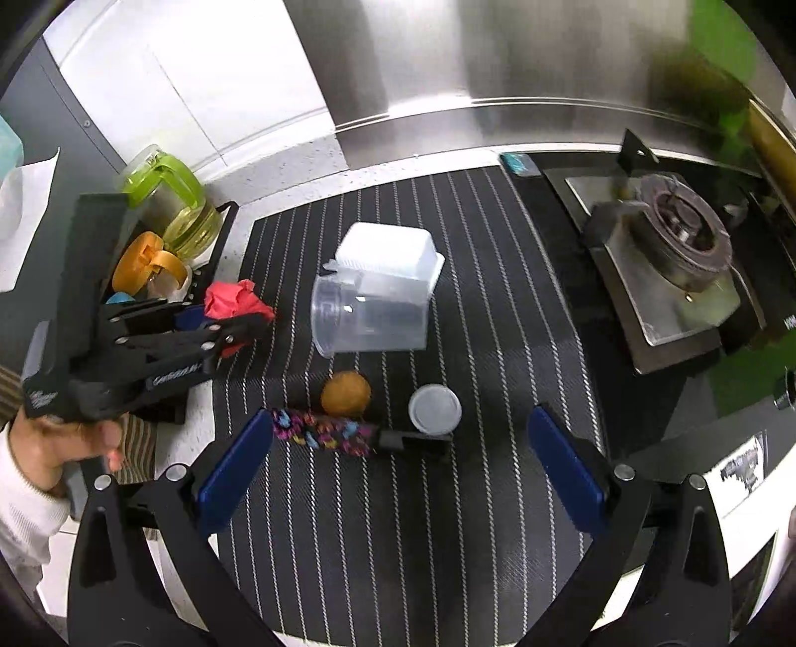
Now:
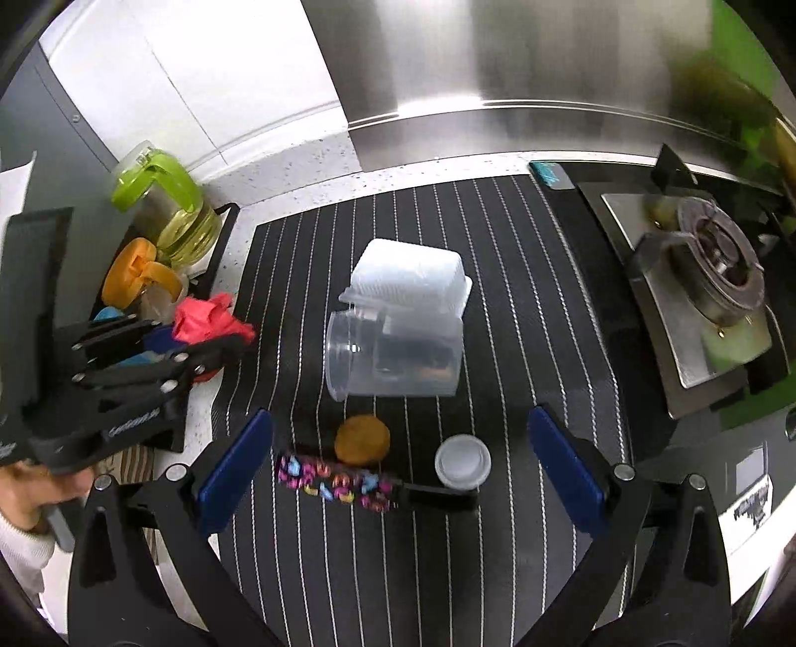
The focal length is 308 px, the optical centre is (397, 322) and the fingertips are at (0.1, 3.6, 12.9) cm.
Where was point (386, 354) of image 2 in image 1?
[365, 315]
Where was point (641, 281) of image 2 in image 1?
[601, 250]
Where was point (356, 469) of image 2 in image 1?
[339, 417]
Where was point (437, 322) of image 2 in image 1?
[409, 286]
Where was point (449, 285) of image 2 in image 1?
[420, 256]
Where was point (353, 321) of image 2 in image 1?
[336, 287]
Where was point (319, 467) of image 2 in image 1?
[306, 417]
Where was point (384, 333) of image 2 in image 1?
[360, 292]
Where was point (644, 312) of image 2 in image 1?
[606, 279]
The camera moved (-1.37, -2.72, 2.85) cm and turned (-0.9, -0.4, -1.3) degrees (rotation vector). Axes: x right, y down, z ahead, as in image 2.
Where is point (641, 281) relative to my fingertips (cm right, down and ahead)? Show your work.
Same point in image 1: (601, 250)
Lens distortion: too large to triangulate
Depth ≈ 18.1 cm
Right of the camera ≈ 18.8 cm
Down from the camera ≈ -3.2 cm
From the fingertips = (right, down, depth) - fingertips = (18.8, -3.2, 18.1) - (0.1, 3.6, 12.9) = (18.7, -6.8, 5.2) cm
Would closing now pinch that exact spot? no
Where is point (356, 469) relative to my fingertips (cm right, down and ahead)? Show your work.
Same point in image 1: (339, 417)
Lens distortion: too large to triangulate
Depth ≈ 16.7 cm
Right of the camera ≈ -2.4 cm
Down from the camera ≈ 8.7 cm
From the fingertips = (right, down, depth) - fingertips = (-2.4, 8.7, 16.7) - (0.1, 3.6, 12.9) = (-2.5, 5.1, 3.8) cm
Would closing now pinch that exact spot? no
